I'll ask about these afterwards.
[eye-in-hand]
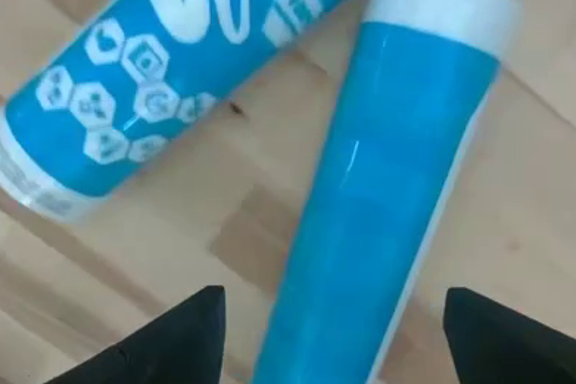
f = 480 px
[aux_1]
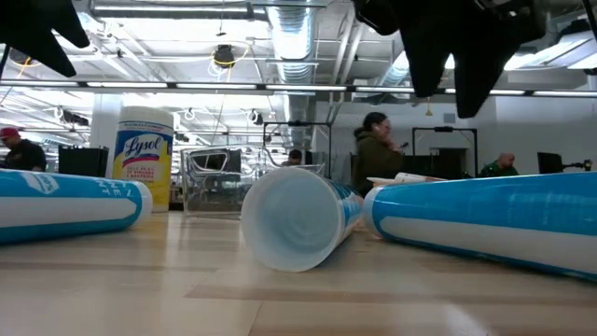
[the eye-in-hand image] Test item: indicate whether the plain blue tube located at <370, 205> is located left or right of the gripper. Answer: right
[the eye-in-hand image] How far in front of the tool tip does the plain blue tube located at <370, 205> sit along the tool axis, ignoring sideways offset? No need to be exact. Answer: approximately 5 cm
